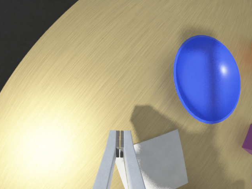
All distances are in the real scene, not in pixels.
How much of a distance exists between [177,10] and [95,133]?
0.697 ft

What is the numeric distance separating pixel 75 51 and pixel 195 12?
194 millimetres

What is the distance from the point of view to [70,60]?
17.1 centimetres

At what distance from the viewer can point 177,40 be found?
0.19 meters

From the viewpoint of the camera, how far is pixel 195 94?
183 mm

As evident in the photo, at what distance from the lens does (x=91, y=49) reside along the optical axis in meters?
0.17

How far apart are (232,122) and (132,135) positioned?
0.16 metres

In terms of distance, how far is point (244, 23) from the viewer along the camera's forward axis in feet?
0.71

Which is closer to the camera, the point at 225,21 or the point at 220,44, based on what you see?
the point at 220,44

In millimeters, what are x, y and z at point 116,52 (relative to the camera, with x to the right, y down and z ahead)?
(-11, -51, 178)

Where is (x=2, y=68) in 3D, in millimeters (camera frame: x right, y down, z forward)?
(-476, -102, 428)

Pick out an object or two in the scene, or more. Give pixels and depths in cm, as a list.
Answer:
- tile [159, 162]: 17.2 cm
- bowl [206, 79]: 18.7 cm

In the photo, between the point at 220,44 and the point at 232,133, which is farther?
the point at 232,133

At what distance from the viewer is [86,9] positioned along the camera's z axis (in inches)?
7.01

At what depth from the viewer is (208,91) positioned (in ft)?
0.61

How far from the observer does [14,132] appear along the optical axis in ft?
0.51

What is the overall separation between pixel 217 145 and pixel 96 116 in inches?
7.15
